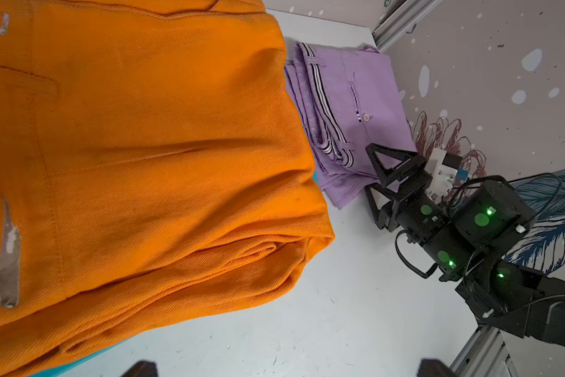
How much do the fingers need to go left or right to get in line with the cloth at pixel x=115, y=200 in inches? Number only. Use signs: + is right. -4.9
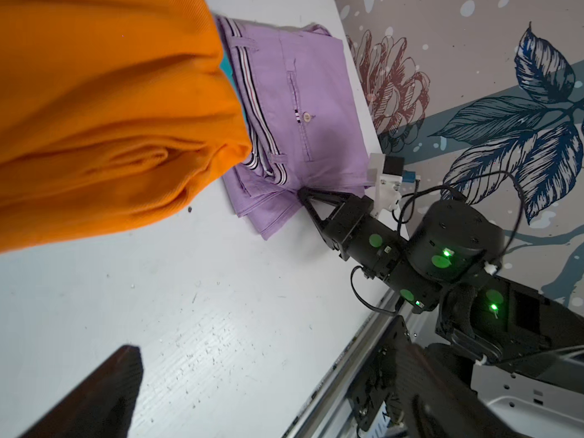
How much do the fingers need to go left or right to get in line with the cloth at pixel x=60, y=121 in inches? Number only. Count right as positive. -4.7
